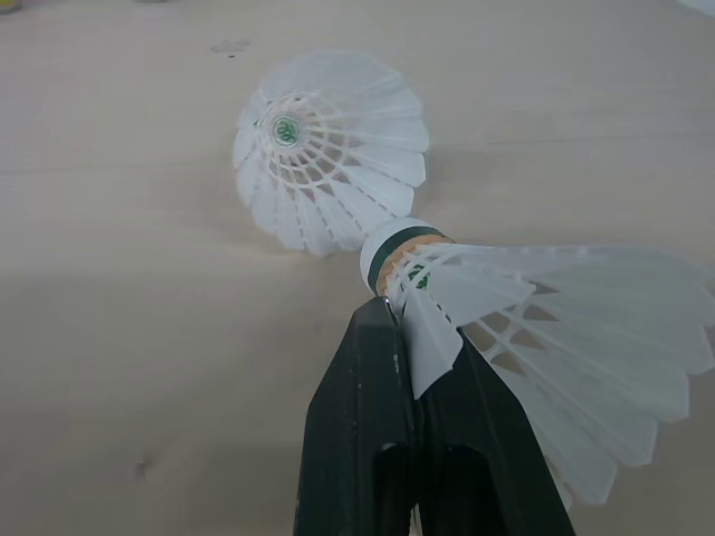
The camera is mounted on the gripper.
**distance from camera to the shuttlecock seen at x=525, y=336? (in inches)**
Close to 3.9 in.

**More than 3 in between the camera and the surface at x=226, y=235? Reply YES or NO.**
YES

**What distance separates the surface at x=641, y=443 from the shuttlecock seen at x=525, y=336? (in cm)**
About 3.1 cm, straight-line.

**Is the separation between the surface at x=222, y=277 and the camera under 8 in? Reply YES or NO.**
YES

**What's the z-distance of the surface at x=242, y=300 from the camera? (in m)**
Somewhere near 0.137 m.

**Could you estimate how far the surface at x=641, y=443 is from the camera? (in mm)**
About 89 mm from the camera.

